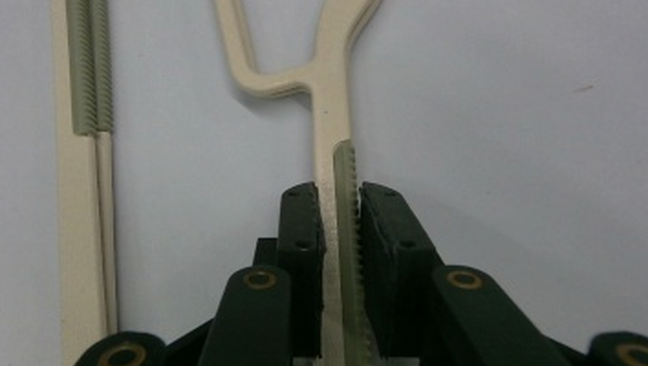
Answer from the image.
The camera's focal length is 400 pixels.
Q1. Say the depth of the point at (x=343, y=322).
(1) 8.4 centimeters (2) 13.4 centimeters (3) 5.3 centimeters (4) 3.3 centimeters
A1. (1) 8.4 centimeters

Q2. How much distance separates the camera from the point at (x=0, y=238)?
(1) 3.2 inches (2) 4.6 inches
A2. (2) 4.6 inches

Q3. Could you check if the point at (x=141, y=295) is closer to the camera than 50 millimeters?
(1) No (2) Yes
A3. (1) No

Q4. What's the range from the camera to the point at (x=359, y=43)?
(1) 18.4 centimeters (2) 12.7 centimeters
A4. (2) 12.7 centimeters

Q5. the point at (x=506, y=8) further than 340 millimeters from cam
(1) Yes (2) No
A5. (2) No

